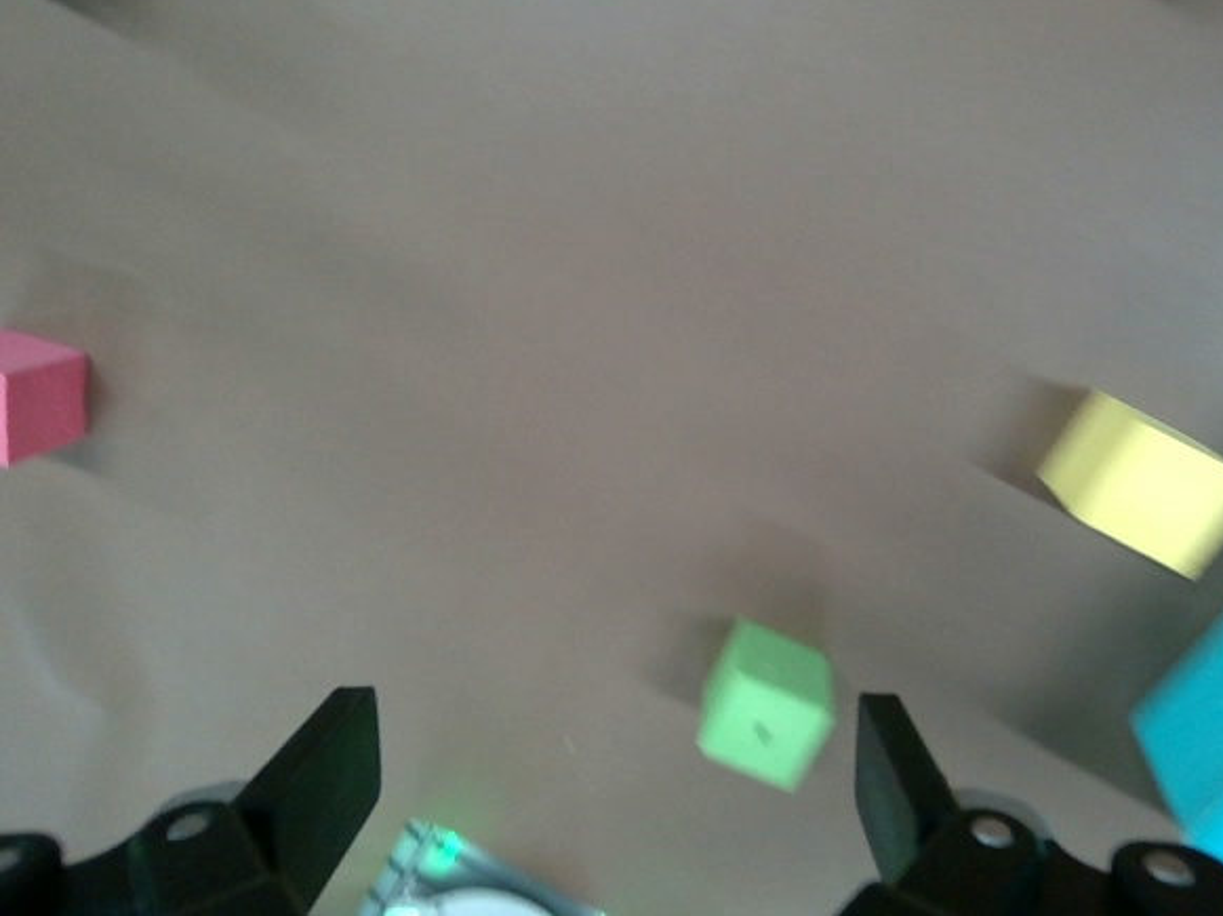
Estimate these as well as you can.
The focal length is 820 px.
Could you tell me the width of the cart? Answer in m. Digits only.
Not in view.
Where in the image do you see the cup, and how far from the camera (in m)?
Cup not visible.
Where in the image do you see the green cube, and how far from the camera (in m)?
[763, 700], 0.477 metres
